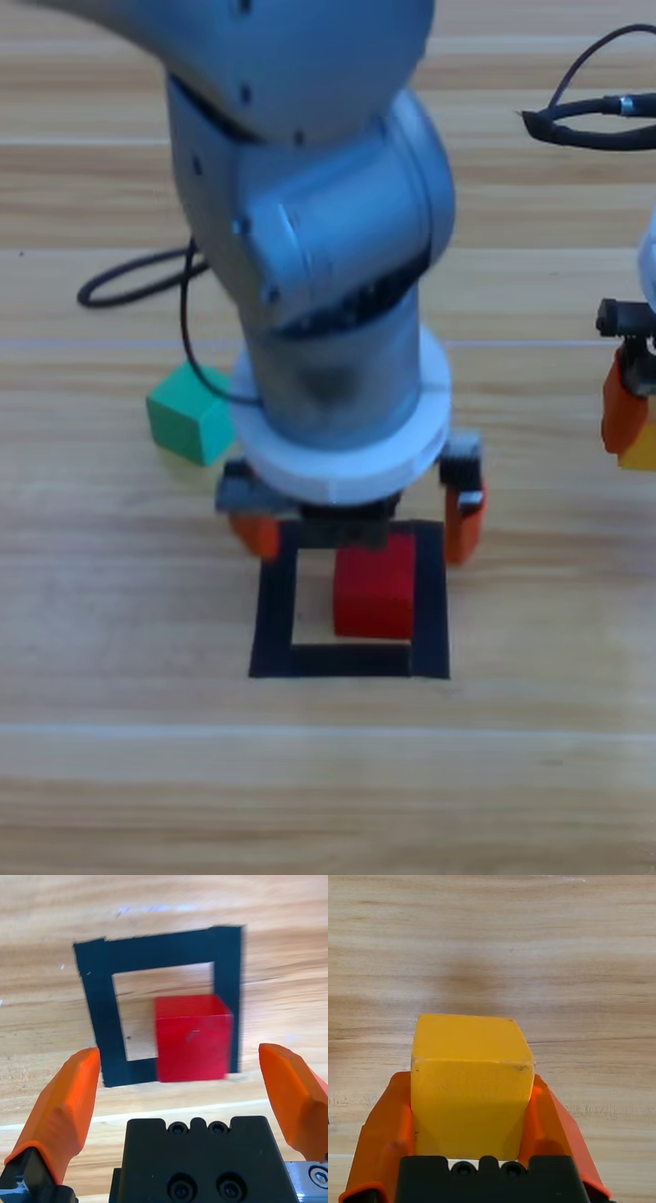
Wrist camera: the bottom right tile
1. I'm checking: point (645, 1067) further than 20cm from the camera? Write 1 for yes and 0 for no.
1
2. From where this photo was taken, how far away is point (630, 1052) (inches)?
about 9.6in
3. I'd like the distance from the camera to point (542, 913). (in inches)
about 8.4in
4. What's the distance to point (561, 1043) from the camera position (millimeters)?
about 239mm
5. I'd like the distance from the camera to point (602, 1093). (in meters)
about 0.253m
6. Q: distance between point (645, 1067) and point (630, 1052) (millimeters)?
about 17mm
